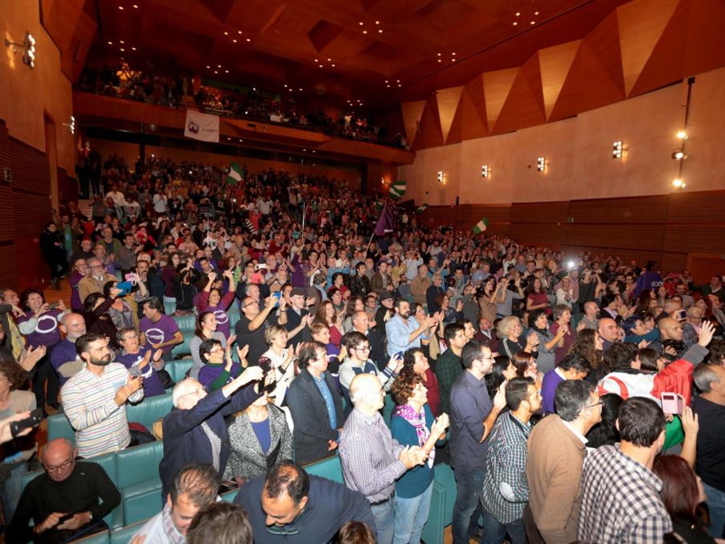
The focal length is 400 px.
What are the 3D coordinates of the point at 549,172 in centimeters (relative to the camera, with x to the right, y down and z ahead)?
(735, -390, 1581)

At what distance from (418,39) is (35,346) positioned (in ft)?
50.4

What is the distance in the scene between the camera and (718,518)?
9.58 feet

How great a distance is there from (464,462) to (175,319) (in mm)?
4689

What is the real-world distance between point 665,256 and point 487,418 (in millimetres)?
12413

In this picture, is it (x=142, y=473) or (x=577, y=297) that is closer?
(x=142, y=473)

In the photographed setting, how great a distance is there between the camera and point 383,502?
2570 millimetres

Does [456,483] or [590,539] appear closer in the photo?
[590,539]

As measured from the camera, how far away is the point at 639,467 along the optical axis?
6.42 feet

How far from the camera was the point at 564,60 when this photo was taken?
14.5 m

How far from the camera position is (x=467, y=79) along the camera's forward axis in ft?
62.2

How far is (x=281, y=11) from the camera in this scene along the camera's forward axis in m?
14.9

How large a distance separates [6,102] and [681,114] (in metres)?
15.7

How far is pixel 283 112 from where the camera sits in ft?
71.8

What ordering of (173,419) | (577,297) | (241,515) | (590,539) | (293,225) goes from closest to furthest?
(241,515) < (590,539) < (173,419) < (577,297) < (293,225)

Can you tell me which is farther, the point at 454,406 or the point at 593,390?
the point at 454,406

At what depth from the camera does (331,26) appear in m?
16.4

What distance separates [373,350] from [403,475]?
2.32 metres

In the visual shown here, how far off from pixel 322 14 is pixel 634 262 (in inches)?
503

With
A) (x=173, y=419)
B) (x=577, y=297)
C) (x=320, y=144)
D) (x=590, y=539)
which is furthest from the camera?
(x=320, y=144)

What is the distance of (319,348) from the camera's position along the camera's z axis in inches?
123

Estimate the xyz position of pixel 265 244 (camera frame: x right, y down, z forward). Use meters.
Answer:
(-2.65, -0.75, 11.08)

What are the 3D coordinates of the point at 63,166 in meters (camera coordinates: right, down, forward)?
(-8.77, -3.09, 11.89)
